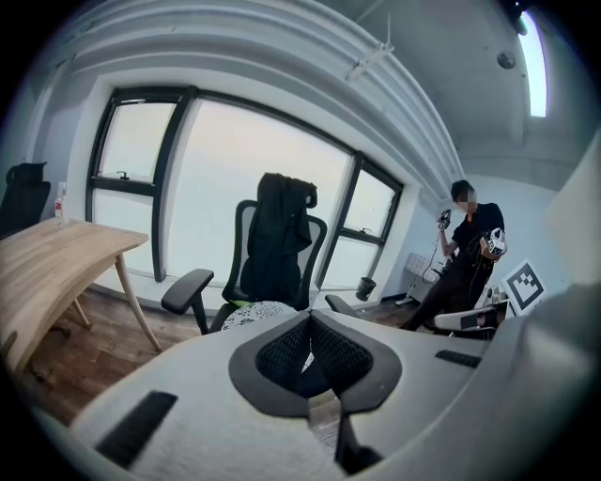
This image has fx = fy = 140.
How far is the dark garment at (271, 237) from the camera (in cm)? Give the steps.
Actual size ≈ 32.2 cm
Edge pixels: (249, 233), (309, 246)
Apparent size = √((309 − 249)² + (246 − 233)²) = 61 px
Depth = focal length × actual size ÷ apparent size = 140 × 32.2 ÷ 61 = 73.9 cm
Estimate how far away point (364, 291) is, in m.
1.705
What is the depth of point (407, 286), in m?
2.104
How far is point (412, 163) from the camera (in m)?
1.311
